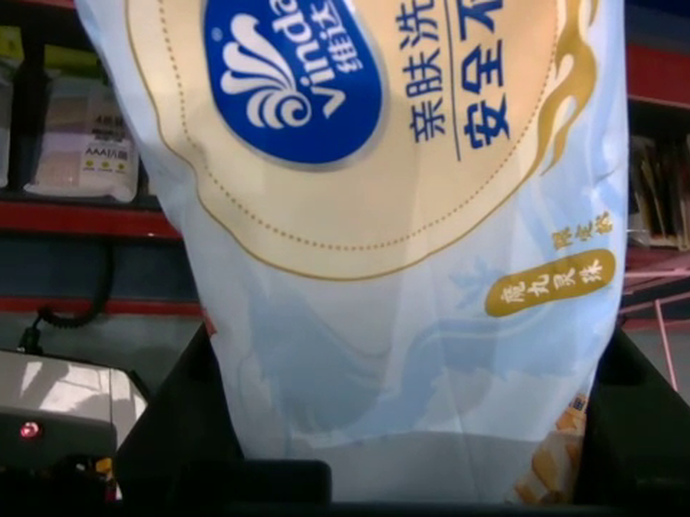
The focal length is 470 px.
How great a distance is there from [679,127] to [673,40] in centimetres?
63.4

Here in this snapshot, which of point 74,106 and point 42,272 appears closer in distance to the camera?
point 74,106

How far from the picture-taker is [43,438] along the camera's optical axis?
0.792m

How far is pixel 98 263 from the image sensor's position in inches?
40.20

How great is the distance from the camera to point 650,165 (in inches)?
34.19

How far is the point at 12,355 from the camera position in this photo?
33.20 inches

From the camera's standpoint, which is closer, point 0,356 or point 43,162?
point 43,162

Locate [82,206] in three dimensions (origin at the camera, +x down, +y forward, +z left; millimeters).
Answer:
(-71, 643, 354)

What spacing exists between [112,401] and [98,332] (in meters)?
0.245

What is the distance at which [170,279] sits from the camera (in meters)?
1.049

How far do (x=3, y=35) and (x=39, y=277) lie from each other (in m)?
0.524

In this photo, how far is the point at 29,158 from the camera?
63.8cm

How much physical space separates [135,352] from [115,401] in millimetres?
213

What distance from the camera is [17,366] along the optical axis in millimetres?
838

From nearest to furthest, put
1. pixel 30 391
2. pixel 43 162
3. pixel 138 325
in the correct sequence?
pixel 43 162 < pixel 30 391 < pixel 138 325

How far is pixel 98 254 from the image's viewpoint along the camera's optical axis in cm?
102.3

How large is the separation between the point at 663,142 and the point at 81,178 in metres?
1.010

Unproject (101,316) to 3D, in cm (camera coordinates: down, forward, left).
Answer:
(12.7, 103.8, 53.1)

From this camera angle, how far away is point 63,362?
0.856 m

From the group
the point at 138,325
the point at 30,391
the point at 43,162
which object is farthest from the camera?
the point at 138,325

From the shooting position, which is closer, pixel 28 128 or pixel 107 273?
pixel 28 128

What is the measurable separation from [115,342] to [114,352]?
0.022 metres

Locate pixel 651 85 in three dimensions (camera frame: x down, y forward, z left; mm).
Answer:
(-143, 376, -253)
